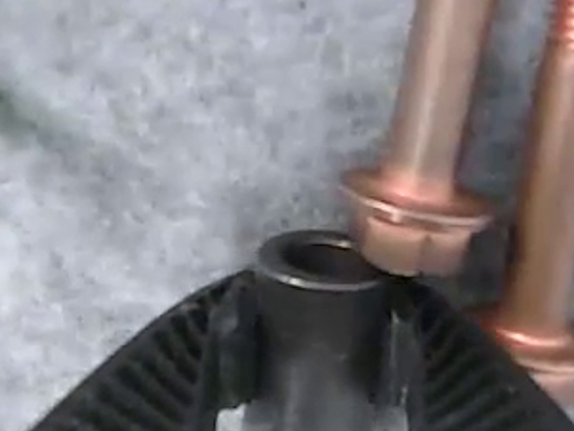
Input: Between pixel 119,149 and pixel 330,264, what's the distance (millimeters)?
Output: About 35 millimeters.
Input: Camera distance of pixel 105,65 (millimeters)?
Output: Approximately 124 millimeters.
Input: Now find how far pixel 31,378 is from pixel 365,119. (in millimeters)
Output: The distance is about 66 millimeters.
